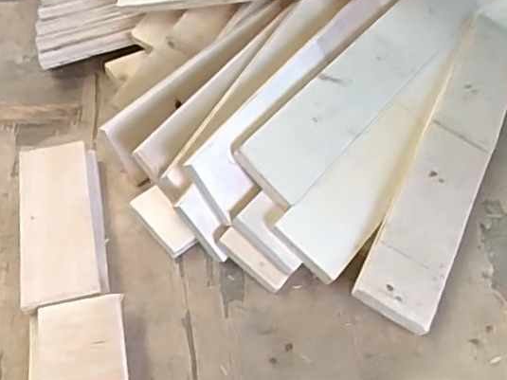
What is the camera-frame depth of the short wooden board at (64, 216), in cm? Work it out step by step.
Edge pixels: (54, 145), (63, 302)
Real size across the line of sight ≈ 15.4 cm
Size in the image = √((63 - 54)² + (302 - 145)²) = 157 px
Focal length ≈ 580 px
Distance = focal length · real size / size in the image = 580 · 15.4 / 157 = 56.9 cm
